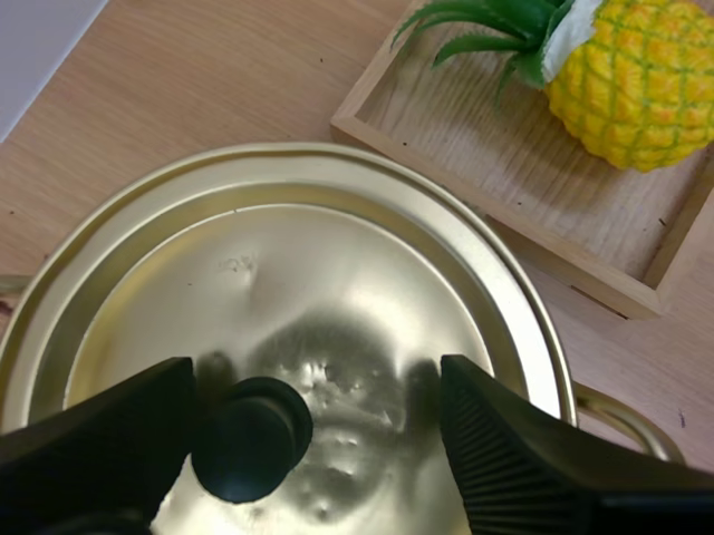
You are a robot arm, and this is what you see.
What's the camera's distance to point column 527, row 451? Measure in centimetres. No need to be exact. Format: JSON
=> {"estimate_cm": 7}
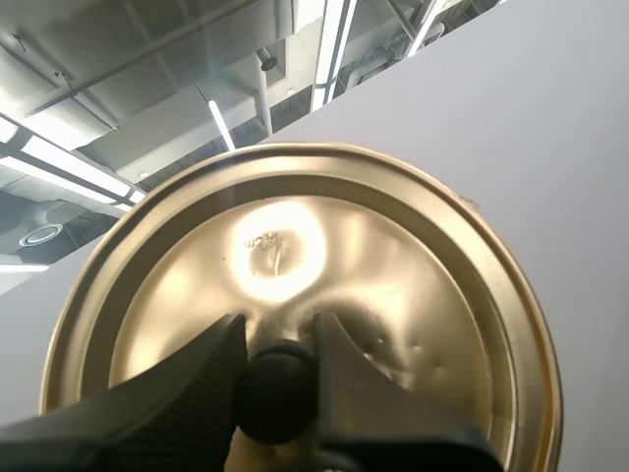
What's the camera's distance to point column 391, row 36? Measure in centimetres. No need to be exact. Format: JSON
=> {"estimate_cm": 243}
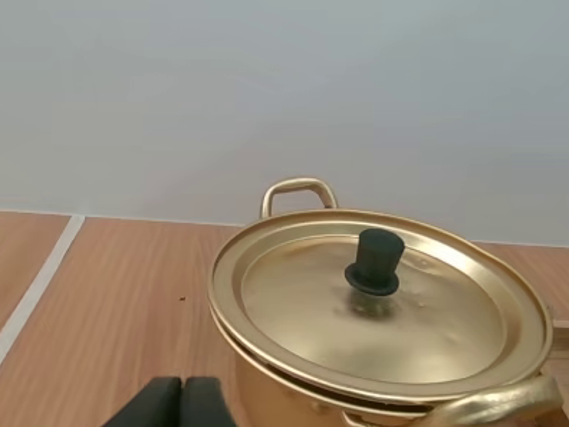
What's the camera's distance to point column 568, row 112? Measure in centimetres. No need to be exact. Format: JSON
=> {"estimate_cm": 46}
